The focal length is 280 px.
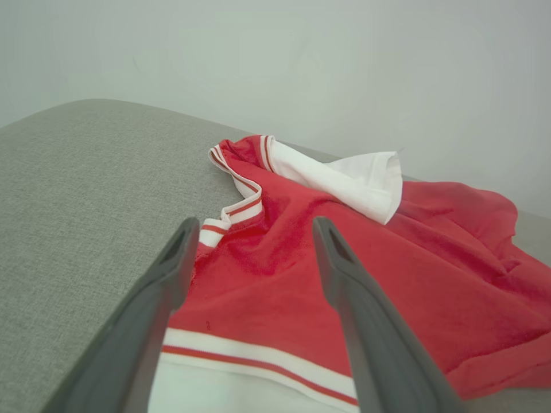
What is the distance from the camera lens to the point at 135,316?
0.210ft

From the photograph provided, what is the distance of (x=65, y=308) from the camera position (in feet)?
0.493

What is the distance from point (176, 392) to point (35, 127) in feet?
1.138

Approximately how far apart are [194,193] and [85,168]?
4.26 inches

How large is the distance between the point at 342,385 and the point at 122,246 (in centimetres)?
17.0

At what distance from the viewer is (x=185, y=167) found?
0.957 feet

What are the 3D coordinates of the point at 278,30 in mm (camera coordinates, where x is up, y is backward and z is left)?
(326, -522, -4)

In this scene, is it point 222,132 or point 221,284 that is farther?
point 222,132

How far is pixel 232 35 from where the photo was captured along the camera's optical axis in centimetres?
52.5

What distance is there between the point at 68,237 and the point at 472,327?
300 millimetres

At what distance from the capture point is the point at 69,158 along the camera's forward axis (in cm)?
25.9

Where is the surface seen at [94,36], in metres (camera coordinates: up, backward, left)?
(0.342, -0.523, 0.359)

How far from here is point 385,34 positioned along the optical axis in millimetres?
521

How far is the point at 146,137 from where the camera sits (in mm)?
331

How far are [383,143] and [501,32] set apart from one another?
269 mm

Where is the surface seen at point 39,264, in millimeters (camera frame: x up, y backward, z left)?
(-38, -165, 155)

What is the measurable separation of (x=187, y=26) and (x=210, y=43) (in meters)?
0.051

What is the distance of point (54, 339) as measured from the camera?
0.137m

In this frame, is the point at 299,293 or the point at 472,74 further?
the point at 472,74

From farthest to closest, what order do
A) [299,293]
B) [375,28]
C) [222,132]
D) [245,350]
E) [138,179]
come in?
[375,28], [222,132], [138,179], [299,293], [245,350]

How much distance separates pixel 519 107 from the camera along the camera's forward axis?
1.884ft

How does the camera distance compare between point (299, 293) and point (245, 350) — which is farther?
point (299, 293)

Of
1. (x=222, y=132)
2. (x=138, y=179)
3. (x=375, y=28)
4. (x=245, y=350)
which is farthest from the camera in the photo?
(x=375, y=28)
